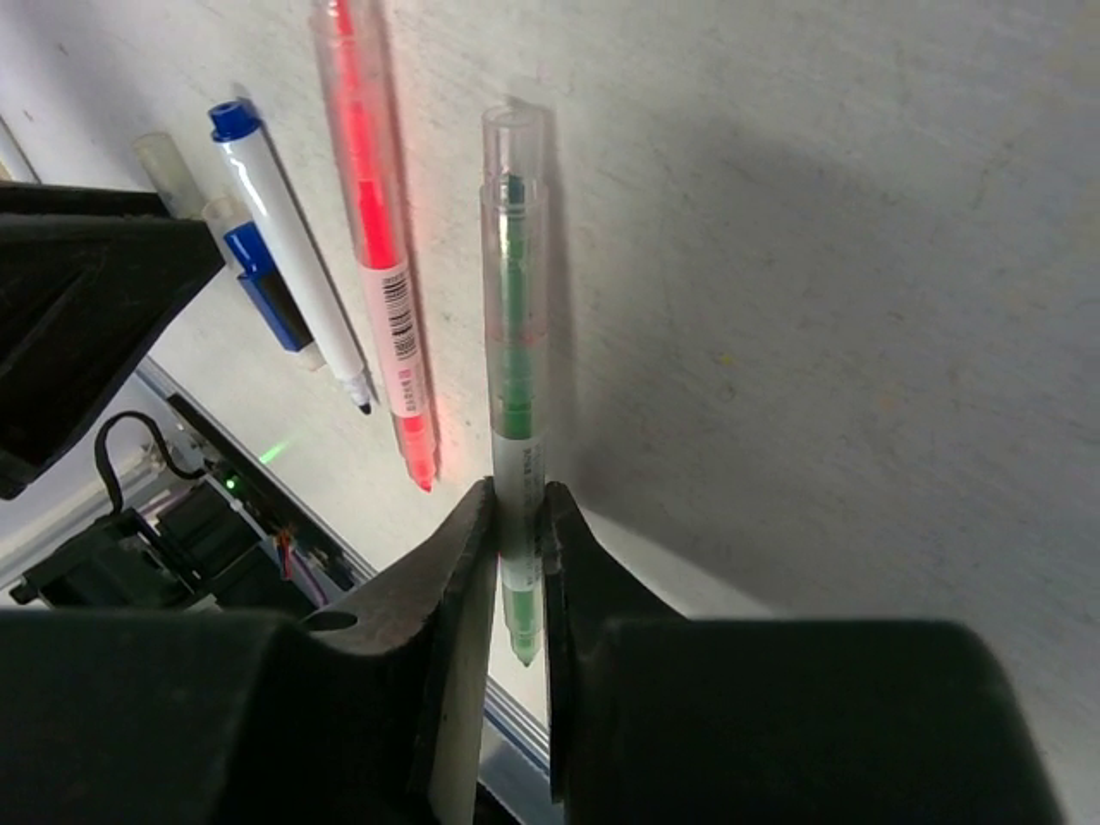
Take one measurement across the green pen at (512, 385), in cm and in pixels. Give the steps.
Actual size ≈ 1.0 cm
Edge pixels: (488, 385), (545, 385)
Size in pixels = 545 − 488 = 57 px
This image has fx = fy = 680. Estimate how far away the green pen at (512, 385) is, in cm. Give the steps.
Depth = focal length × actual size / size in pixels = 680 × 1.0 / 57 = 11.9 cm
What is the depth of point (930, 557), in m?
0.089
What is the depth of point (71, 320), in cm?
17.2
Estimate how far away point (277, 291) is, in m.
0.172
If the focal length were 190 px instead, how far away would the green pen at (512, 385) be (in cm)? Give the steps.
Depth = focal length × actual size / size in pixels = 190 × 1.0 / 57 = 3.3 cm
